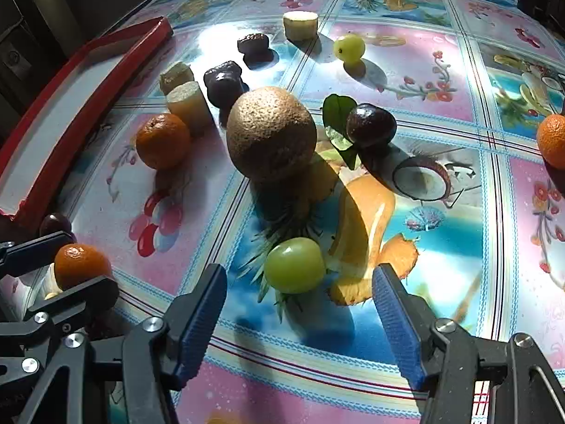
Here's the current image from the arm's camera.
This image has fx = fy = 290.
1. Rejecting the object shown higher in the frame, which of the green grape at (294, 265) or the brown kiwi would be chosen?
the green grape
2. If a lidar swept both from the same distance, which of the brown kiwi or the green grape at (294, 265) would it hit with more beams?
the brown kiwi
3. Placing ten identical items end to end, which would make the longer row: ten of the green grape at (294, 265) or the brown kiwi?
the brown kiwi
